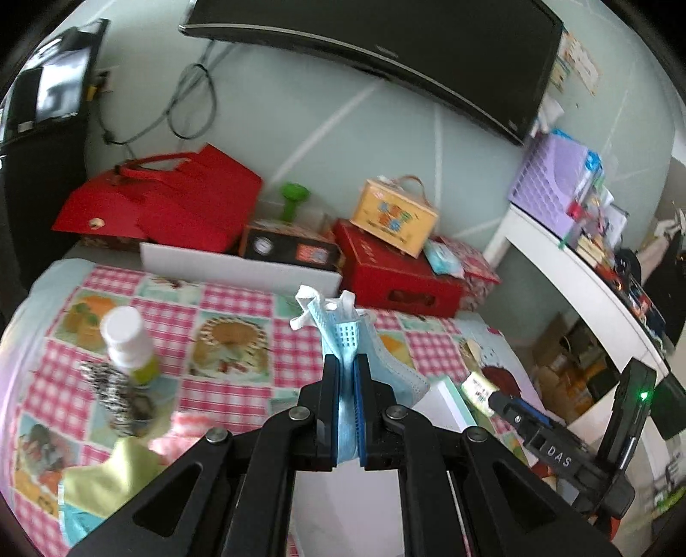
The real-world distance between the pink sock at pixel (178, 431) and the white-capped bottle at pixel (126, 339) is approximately 4.0 in.
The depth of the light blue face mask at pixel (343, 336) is 4.9 in.
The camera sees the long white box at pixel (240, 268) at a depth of 17.9 in.
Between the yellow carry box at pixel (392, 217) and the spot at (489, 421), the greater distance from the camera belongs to the yellow carry box at pixel (392, 217).
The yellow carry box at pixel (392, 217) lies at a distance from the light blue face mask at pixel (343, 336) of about 22.4 in.
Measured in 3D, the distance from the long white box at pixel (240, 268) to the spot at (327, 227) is 14.0 in.
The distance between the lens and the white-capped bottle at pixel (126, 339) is 7.5 in.
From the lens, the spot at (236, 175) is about 21.3 in away.
